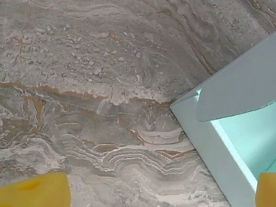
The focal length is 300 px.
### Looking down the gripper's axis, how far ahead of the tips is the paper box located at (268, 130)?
~16.7 centimeters.

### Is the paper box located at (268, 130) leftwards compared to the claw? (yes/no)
No.

